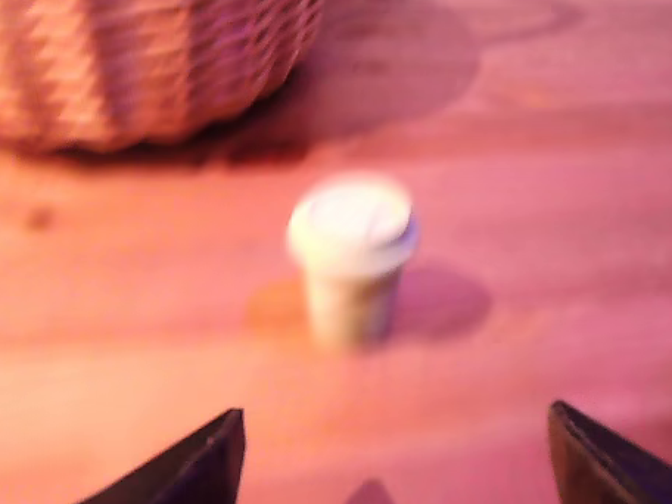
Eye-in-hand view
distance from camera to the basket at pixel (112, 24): 9.1 inches
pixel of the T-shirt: Not in frame
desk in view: Yes
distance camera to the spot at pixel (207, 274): 8.9 inches
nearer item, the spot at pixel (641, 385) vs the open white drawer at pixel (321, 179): No open white drawer visible
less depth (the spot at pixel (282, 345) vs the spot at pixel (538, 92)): The spot at pixel (282, 345)
